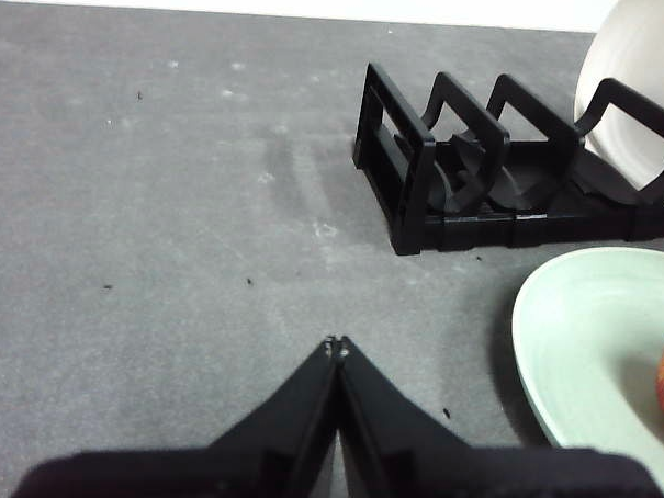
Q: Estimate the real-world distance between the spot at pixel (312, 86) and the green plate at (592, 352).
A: 36.4 centimetres
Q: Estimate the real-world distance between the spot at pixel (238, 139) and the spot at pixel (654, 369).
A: 31.9 centimetres
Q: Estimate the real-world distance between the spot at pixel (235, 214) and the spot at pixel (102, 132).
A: 14.5 centimetres
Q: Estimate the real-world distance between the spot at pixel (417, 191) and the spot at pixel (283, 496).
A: 23.5 centimetres
